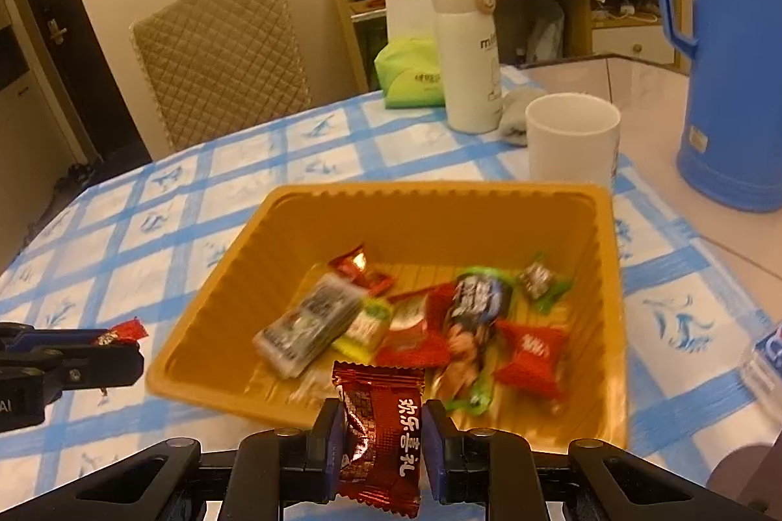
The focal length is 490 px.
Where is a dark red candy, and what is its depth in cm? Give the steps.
Pixel: (379, 433)
Edge pixels: (374, 507), (379, 367)
Size in the image = √((379 − 374)² + (507 − 367)²) = 140 px
Physical size ≈ 4.2 cm
Distance from the camera = focal length × physical size ÷ size in the image = 490 × 4.2 ÷ 140 = 14.7 cm
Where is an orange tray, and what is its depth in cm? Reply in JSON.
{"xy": [228, 300], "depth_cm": 34.0}
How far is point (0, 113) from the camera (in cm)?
199.1
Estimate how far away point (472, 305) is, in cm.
33.1
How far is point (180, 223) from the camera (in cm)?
53.9
